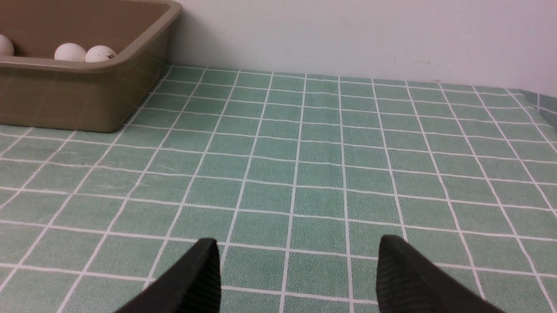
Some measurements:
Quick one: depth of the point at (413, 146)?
43.8 cm
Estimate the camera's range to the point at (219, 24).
55.5 cm
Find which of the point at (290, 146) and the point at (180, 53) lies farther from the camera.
the point at (180, 53)
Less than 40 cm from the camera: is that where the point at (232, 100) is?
no
